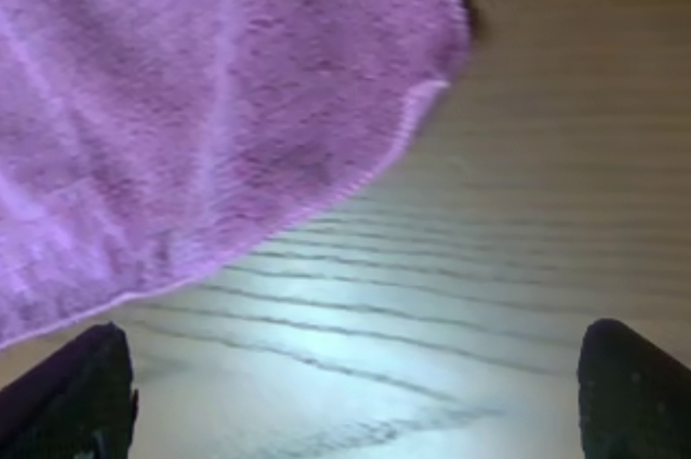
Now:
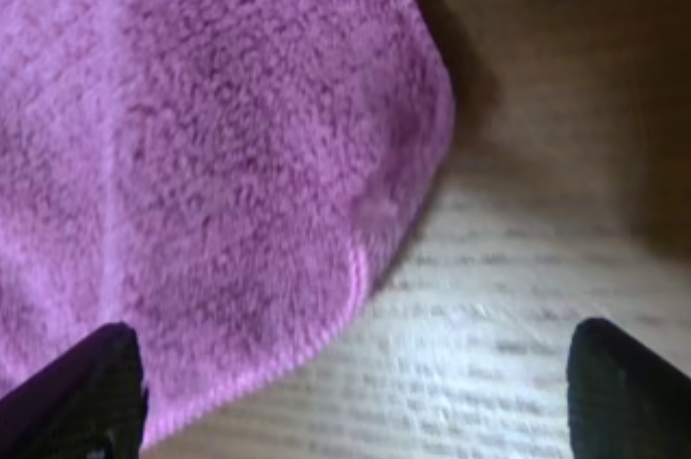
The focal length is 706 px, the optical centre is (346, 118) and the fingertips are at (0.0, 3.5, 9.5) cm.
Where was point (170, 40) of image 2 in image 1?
out of view
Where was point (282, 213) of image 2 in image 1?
[342, 97]
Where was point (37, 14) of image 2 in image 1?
out of view
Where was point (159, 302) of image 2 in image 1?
[258, 153]
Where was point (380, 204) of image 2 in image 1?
[413, 91]
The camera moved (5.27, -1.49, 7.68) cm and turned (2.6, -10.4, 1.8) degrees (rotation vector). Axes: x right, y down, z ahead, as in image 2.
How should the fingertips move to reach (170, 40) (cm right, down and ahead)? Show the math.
Match in image 1: out of view, so can't triangulate
Estimated depth ≈ 14.4 cm
Right of the camera = (x - centre x) × depth / focal length = (170 - 346) × 14.4 / 706 = -3.6 cm
Down from the camera = (y - centre y) × depth / focal length = (40 - 118) × 14.4 / 706 = -1.6 cm
Offset = (right, down, depth) - fingertips = (-3.6, -1.6, 14.4) - (0.0, 3.5, 9.5) = (-3.6, -5.1, 4.9) cm
If I closed now, would that point be between the fingertips? no
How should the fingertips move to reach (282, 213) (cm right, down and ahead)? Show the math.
Match in image 1: (342, 97)
Lens distortion: small
Without the rotation = (342, 97) rotated by (-2.6, 10.4, -1.8) degrees = (471, 127)
Disparity in x = 471 - 282 = 189 px
Pixels from centre = 471 - 346 = 125 px
Depth = (focal length × move right - pixels from centre × move ahead) / disparity = (706 × 5.27 - 125 × 7.68) / 189 = (3720.62 - 960) / 189 = 2760.62 / 189 = 14.6 cm
Right of the camera = (x - centre x) × depth / focal length = (282 - 346) × 14.6 / 706 = -1.3 cm
Down from the camera = (y - centre y) × depth / focal length = (213 - 118) × 14.6 / 706 = 2.0 cm
Offset = (right, down, depth) - fingertips = (-1.3, 2.0, 14.6) - (0.0, 3.5, 9.5) = (-1.3, -1.5, 5.1) cm
If I closed now, would that point be between the fingertips? no
